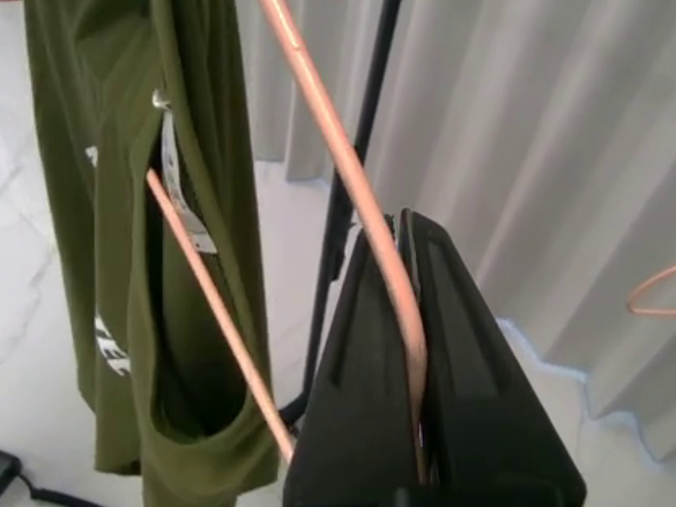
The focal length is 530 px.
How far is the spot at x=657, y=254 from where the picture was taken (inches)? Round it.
Roughly 44 in
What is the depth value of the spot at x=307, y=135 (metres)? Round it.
Roughly 1.67 m
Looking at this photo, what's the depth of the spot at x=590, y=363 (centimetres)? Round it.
Roughly 139 cm
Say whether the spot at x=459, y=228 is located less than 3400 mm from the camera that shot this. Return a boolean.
True
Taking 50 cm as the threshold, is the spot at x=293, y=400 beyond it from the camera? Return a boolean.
True
